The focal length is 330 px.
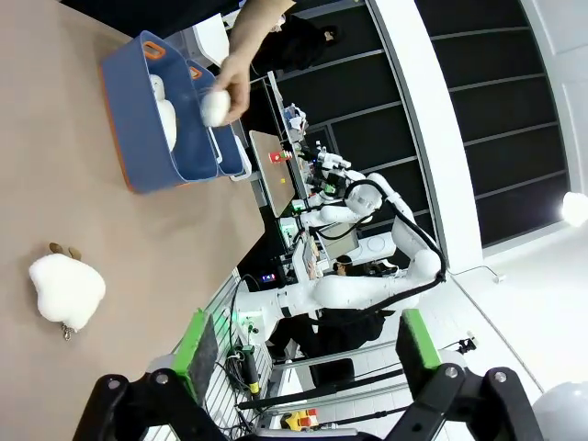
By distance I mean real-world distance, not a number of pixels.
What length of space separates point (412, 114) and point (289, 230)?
268.9cm

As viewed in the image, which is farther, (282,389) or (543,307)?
(543,307)

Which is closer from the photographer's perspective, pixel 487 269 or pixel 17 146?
pixel 17 146

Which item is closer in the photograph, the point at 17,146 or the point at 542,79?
the point at 17,146

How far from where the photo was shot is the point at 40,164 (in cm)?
31.5

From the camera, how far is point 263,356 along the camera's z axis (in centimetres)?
123.6

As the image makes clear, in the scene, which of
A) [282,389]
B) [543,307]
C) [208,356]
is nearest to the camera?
[208,356]

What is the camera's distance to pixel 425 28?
138.21 inches

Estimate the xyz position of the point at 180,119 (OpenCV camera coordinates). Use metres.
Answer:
(-0.234, -0.221, 0.647)

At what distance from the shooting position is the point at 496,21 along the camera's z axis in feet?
10.94

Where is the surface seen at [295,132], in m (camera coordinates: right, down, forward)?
(0.036, -1.180, 4.135)

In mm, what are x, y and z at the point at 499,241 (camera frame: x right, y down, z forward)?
(3036, 231, 4247)

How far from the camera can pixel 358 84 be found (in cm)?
396.5

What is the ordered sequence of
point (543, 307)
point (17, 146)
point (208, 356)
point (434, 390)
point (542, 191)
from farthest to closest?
1. point (542, 191)
2. point (543, 307)
3. point (17, 146)
4. point (208, 356)
5. point (434, 390)

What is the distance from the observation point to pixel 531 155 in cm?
383.1

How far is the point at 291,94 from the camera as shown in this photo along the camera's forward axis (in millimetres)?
4093

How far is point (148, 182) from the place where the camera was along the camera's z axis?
1.612 ft

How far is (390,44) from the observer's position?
367.8 centimetres

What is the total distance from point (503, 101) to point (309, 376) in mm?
4138

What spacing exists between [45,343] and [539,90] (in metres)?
5.39

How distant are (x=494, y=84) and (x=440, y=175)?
1.51m

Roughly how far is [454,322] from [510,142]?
2.55 metres

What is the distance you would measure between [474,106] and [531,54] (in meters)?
1.35
